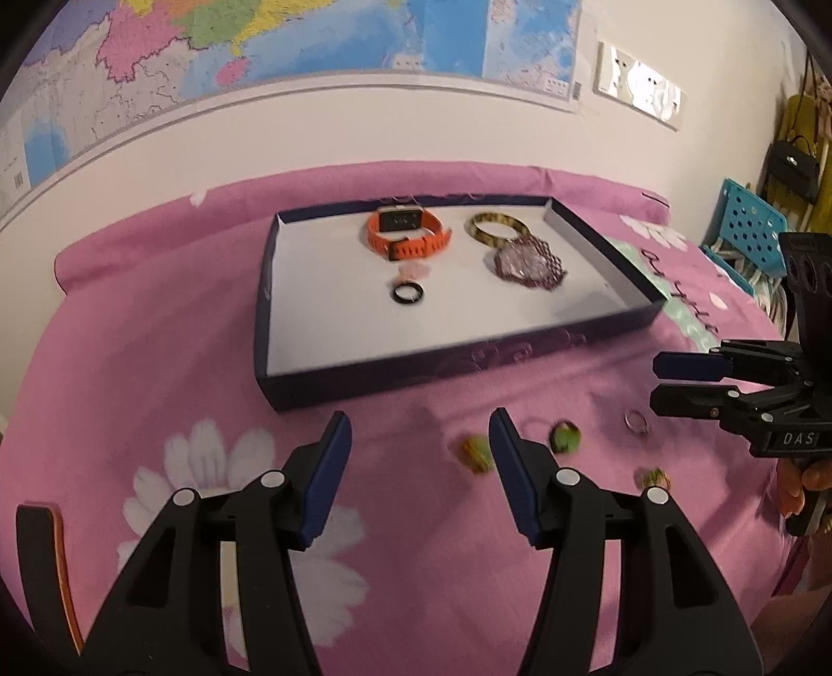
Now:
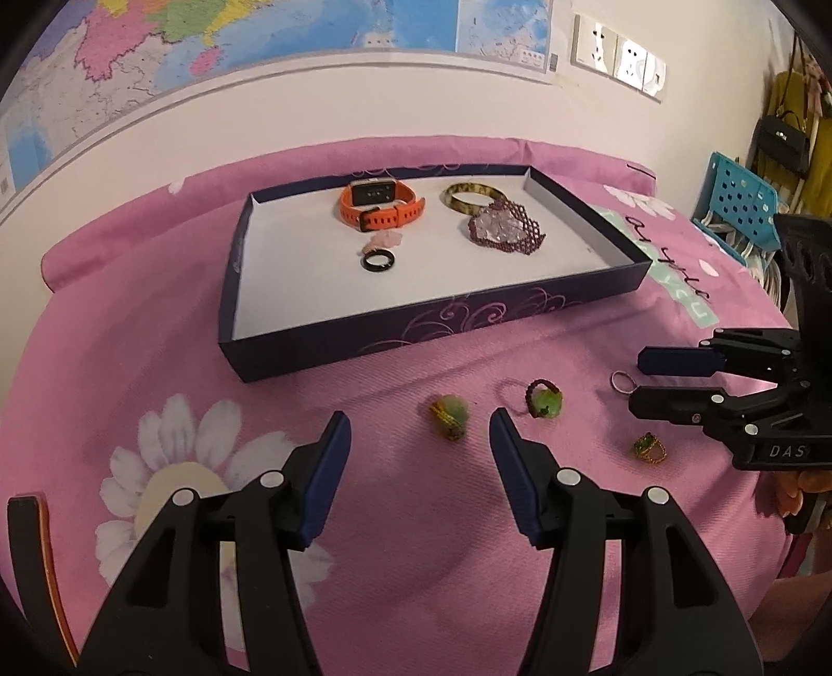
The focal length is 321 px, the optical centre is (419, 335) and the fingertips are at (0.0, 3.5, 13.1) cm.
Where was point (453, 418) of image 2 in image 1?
[483, 455]
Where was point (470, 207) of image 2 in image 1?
[494, 239]
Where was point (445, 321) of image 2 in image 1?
[476, 361]
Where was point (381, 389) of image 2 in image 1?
[413, 424]
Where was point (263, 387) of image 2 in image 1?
[296, 418]
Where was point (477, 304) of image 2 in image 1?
[504, 345]
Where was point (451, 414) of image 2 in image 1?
[481, 451]
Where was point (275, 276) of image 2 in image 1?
[306, 305]
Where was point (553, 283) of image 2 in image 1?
[574, 325]
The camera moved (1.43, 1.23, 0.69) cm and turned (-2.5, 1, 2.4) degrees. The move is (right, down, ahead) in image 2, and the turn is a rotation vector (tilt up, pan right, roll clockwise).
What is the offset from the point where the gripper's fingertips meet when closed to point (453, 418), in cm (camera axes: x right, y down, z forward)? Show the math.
In image 1: (483, 455)
Lens distortion: too large to triangulate
Depth ≈ 13.5 cm
Right of the camera = (x - centre x) × depth / focal length = (453 - 419) × 13.5 / 321 = 1.4 cm
Down from the camera = (y - centre y) × depth / focal length = (418 - 335) × 13.5 / 321 = 3.5 cm
From the fingertips = (right, down, depth) - fingertips = (1.4, 3.5, 13.5) - (0.0, 3.5, 13.1) = (1.4, 0.0, 0.4) cm
Would the fingertips close on that exact spot? yes
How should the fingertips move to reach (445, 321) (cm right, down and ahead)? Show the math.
In image 1: (476, 361)
Lens distortion: small
With the camera's turn undone = (476, 361) rotated by (2.5, -1, -2.4) degrees = (471, 345)
Parallax in x = 471 - 445 = 26 px
Pixels from centre = 471 - 419 = 52 px
Depth = (focal length × move right - pixels from centre × move ahead) / parallax = (321 × 1.43 - 52 × 0.69) / 26 = (459.03 - 35.88) / 26 = 423.15 / 26 = 16.3 cm
Right of the camera = (x - centre x) × depth / focal length = (445 - 419) × 16.3 / 321 = 1.3 cm
Down from the camera = (y - centre y) × depth / focal length = (321 - 335) × 16.3 / 321 = -0.7 cm
From the fingertips = (right, down, depth) - fingertips = (1.3, -0.7, 16.3) - (0.0, 3.5, 13.1) = (1.3, -4.2, 3.2) cm
Would the fingertips close on that exact spot? no
